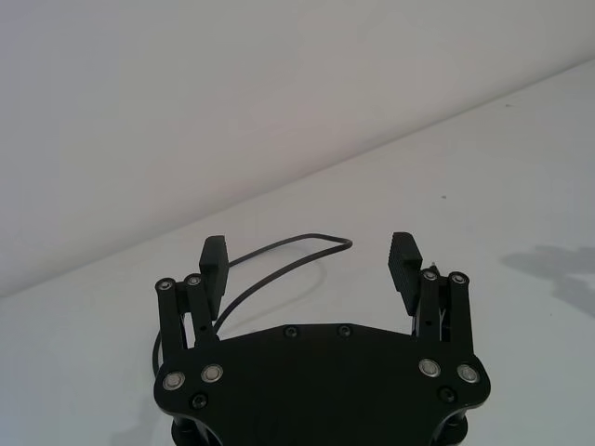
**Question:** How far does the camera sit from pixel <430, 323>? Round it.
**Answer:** 0.13 m.

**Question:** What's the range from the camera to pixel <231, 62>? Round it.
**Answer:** 0.45 m.

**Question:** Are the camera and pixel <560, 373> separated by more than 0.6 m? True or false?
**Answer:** False.

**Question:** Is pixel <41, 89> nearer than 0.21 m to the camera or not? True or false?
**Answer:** False.

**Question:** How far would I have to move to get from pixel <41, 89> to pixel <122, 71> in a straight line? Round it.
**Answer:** 0.08 m.

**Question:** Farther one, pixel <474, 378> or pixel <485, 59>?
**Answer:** Pixel <485, 59>.

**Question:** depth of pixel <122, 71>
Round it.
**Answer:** 0.40 m.

